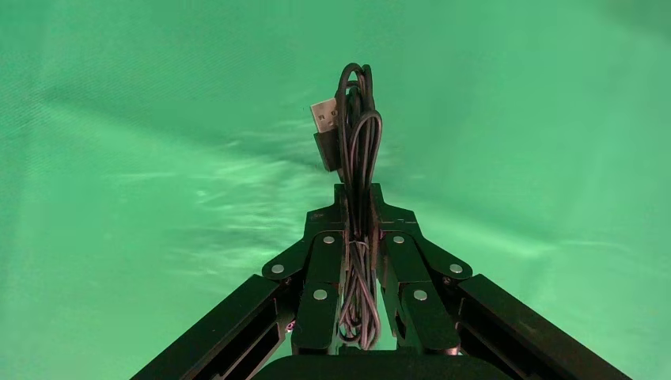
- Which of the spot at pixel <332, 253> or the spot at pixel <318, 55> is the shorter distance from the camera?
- the spot at pixel <332, 253>
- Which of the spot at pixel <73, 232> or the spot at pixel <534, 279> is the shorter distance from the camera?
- the spot at pixel <73, 232>
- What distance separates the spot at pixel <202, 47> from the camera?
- around 18.6cm
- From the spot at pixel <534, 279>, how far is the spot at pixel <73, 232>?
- around 29.6cm
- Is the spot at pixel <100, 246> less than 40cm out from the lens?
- yes
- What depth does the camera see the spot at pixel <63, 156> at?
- around 18.9cm
